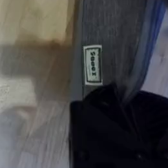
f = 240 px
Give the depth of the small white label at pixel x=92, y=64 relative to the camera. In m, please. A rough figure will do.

0.21 m.

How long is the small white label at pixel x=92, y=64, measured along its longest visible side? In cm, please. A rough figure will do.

4 cm.

